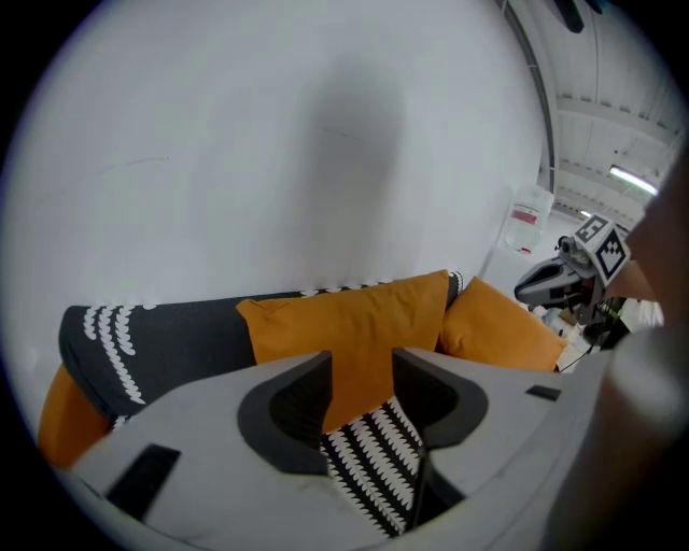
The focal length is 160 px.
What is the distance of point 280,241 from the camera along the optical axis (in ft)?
1.07

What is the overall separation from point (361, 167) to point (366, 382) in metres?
0.45

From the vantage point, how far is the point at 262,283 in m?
0.34

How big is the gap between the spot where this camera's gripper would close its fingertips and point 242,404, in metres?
0.08

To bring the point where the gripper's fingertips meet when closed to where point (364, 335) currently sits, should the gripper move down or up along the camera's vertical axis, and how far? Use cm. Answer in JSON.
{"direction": "down", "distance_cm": 6.0}

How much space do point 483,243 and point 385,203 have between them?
0.84 meters

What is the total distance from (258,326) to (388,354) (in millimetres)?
233

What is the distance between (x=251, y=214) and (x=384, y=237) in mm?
338

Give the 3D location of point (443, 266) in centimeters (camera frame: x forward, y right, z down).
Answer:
(68.4, 41.3, -1.2)

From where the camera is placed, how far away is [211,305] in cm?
28.8

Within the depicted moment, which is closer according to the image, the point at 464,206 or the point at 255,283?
the point at 255,283

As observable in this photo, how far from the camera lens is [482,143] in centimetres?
46.2

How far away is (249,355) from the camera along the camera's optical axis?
0.984 feet

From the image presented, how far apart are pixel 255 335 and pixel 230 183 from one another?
0.854 feet

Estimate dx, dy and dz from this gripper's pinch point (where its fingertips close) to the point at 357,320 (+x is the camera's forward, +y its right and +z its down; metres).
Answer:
(0.159, 0.002, 0.034)

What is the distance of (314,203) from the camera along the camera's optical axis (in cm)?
32.3

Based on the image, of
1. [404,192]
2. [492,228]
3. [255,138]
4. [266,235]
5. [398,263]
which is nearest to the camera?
[255,138]

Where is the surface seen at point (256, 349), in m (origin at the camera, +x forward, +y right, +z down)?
(0.197, -0.136, 0.114)

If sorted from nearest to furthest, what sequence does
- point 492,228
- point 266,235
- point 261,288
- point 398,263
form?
point 266,235 < point 261,288 < point 398,263 < point 492,228

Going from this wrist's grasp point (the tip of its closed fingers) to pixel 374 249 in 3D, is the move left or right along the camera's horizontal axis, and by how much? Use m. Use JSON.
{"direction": "right", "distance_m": 0.054}

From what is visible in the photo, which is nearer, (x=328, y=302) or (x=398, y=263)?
(x=328, y=302)

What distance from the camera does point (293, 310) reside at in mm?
238

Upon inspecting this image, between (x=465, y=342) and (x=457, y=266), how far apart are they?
1.285 feet

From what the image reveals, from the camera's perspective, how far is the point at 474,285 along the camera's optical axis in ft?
2.18

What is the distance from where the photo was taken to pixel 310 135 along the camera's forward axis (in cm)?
25.1

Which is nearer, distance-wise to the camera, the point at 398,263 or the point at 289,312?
the point at 289,312

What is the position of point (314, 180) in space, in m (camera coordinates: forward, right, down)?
(0.299, -0.076, -0.180)
